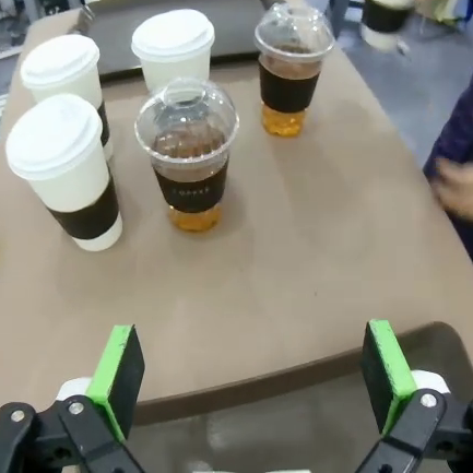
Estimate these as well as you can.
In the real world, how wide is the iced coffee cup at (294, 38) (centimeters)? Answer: Around 7.2 centimeters.
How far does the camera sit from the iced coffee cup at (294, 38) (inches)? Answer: Around 15.5 inches.
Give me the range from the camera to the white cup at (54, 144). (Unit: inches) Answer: Around 11.2 inches.
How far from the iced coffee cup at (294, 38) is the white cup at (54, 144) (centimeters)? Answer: Around 26.5 centimeters.
